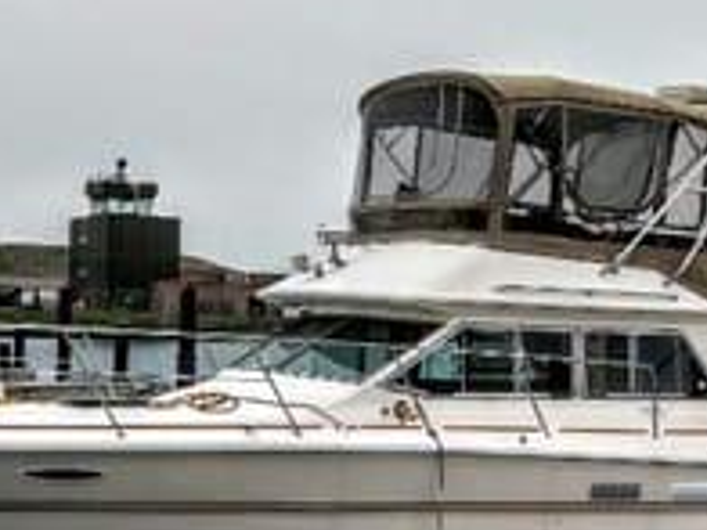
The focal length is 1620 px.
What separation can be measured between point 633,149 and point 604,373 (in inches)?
83.6

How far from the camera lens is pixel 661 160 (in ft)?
49.4

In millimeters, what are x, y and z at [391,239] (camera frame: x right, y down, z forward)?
(353, -228, 14937)

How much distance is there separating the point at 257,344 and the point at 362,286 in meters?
1.38

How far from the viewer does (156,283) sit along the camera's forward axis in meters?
79.3

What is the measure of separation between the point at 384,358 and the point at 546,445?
1.57 meters

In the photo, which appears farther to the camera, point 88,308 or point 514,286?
point 88,308

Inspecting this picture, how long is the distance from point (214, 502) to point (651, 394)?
4.27m

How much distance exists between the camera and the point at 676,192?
49.1ft

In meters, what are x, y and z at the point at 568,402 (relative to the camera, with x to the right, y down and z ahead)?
(1.86, 1.19, 13.96)

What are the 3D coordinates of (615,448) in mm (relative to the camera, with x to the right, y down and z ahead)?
(2219, 1559, 13637)

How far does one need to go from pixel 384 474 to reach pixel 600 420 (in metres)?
2.28

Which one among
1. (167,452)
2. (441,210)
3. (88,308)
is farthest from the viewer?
(88,308)

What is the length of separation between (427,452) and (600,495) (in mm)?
1855

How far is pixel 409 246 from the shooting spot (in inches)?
573

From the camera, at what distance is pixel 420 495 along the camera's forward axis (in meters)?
13.0

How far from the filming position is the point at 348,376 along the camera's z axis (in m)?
13.8

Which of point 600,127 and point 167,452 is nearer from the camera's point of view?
point 167,452

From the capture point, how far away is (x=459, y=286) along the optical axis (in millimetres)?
13688

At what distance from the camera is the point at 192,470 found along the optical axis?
12180mm

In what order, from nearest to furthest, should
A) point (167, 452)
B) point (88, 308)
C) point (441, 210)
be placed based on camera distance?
point (167, 452)
point (441, 210)
point (88, 308)

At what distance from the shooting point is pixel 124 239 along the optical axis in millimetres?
72988

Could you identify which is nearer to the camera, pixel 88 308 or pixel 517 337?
pixel 517 337
